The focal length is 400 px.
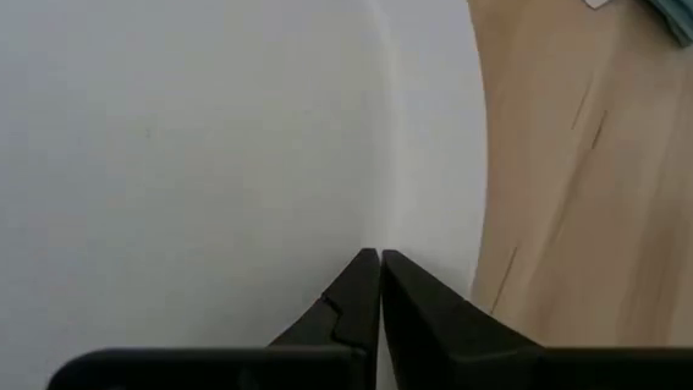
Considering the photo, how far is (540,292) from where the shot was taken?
0.141m

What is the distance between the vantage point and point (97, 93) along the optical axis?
9.7 cm

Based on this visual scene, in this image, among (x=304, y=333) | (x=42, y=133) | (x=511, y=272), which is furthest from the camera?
(x=511, y=272)

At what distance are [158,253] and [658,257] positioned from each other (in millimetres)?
190

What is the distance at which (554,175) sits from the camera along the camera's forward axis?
0.487 feet

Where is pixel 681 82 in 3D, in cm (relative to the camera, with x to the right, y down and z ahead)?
(15.3, -5.1, 18.0)

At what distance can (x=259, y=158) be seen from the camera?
0.354 ft

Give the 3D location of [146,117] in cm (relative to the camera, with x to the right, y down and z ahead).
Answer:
(-5.1, -2.0, 10.0)

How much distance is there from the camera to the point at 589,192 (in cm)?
15.4

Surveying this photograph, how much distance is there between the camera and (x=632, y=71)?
17.0cm

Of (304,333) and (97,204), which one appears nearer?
(304,333)

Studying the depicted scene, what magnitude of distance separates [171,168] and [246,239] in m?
0.026

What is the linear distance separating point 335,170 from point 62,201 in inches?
2.67

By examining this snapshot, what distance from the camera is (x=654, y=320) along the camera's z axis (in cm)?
16.0

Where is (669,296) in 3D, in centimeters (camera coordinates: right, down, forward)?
(13.5, 4.2, 16.4)

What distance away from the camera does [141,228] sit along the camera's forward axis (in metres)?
0.097

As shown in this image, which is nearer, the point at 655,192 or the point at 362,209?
the point at 362,209

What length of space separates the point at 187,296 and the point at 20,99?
0.198 ft

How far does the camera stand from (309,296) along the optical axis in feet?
0.355

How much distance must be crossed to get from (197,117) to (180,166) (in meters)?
0.014

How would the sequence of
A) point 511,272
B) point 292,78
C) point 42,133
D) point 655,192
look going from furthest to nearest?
point 655,192 > point 511,272 > point 292,78 > point 42,133

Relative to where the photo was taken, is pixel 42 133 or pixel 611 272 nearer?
pixel 42 133
